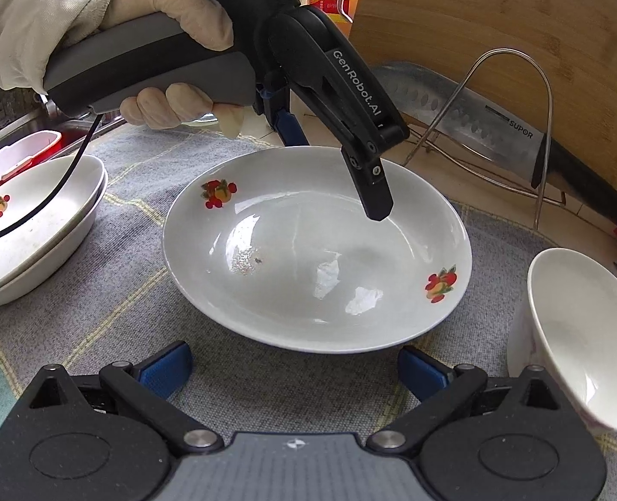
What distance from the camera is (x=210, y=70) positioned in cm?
14.6

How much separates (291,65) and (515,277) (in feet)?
0.650

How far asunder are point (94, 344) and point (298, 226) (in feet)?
0.476

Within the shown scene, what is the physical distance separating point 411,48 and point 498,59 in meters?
0.078

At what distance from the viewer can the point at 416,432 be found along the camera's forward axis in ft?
0.186

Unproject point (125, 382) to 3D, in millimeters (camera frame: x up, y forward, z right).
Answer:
(-35, 71, -49)

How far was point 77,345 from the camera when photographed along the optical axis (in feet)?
0.446

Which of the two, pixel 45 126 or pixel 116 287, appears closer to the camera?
pixel 116 287

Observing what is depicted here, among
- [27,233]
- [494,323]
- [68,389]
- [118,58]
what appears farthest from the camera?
[27,233]

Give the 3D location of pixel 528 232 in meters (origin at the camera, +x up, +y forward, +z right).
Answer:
(0.020, 0.234, 0.195)

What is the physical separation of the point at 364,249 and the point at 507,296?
0.103 m

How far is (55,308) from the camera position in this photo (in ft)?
0.493

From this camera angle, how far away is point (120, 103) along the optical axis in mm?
132

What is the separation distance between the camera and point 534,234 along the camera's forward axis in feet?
0.759

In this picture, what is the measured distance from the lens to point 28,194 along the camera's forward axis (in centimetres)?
21.3

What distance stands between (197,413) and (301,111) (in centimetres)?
35.5

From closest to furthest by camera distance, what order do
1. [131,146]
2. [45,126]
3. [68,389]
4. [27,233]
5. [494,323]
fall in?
[68,389] < [494,323] < [27,233] < [131,146] < [45,126]

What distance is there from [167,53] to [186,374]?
0.154 meters

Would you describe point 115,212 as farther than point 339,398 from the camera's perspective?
Yes

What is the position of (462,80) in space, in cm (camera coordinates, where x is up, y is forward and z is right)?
(13.8, 20.7, 12.3)

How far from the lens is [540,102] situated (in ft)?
0.614

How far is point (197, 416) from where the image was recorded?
12.0cm

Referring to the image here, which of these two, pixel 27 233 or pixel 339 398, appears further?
pixel 27 233
